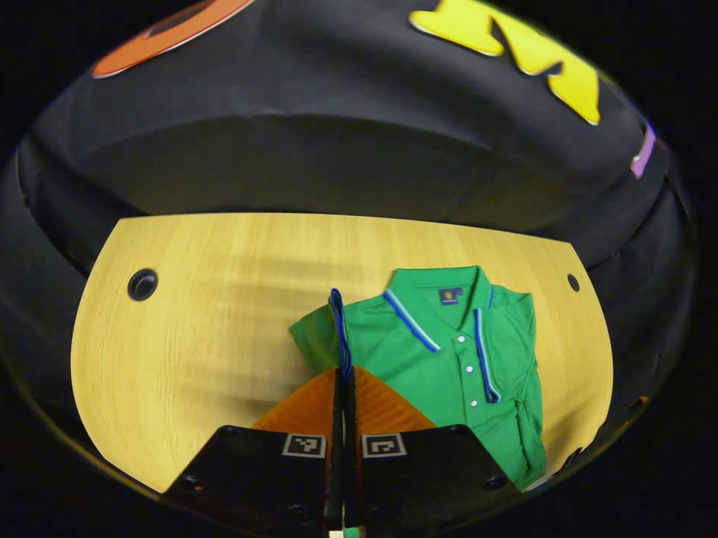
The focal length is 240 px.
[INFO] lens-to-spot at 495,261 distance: 13.6 inches
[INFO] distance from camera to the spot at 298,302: 10.0 inches
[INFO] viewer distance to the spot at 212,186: 10.4 inches
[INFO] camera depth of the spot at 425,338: 9.9 inches
